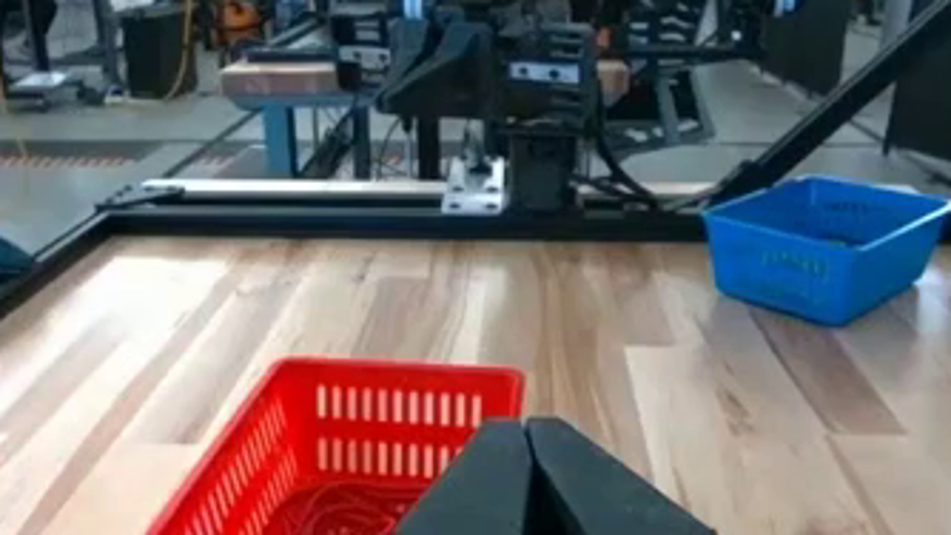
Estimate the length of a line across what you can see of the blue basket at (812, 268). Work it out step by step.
Physical size ~ 15.3 cm
Edge pixels: (707, 230), (923, 268)
Apparent size = sqrt((923 - 707)**2 + (268 - 230)**2) = 219 px
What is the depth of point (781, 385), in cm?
51.2
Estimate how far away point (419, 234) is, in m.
0.76
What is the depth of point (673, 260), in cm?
70.7
